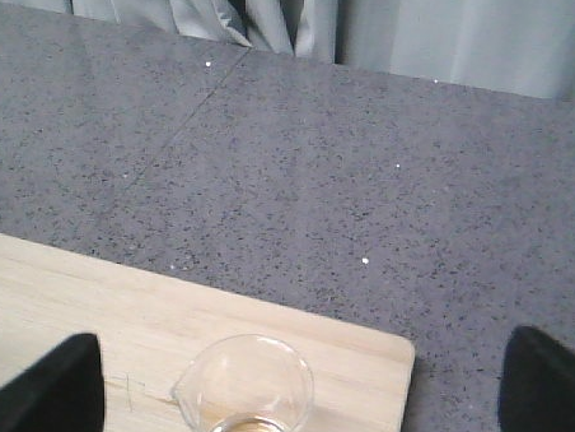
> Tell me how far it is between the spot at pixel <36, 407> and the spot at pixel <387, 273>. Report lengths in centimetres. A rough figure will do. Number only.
31
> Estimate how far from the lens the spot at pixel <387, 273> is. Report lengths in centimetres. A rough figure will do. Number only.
38
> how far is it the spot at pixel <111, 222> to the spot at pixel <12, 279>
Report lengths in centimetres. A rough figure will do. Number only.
8
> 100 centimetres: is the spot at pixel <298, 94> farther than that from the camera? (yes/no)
No
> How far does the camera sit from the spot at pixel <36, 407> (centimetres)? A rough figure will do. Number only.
9
